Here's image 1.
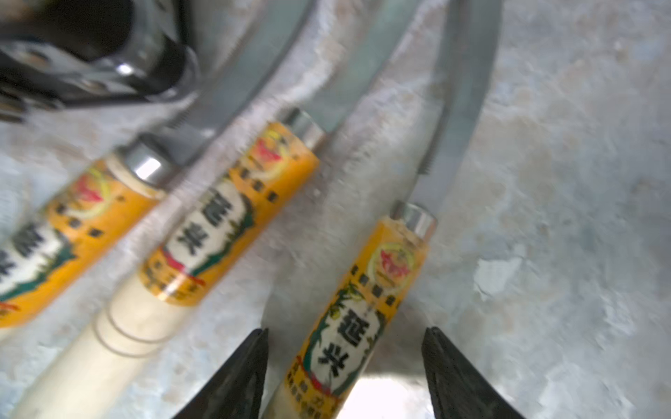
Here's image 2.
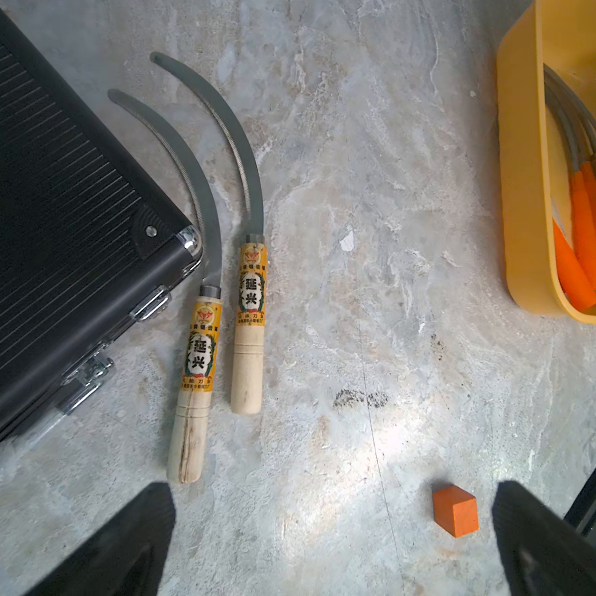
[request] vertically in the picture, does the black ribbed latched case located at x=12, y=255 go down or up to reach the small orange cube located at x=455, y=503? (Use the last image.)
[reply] down
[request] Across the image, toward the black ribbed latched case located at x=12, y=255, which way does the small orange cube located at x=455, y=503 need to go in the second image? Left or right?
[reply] left
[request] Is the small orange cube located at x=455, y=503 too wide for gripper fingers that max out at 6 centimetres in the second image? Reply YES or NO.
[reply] NO
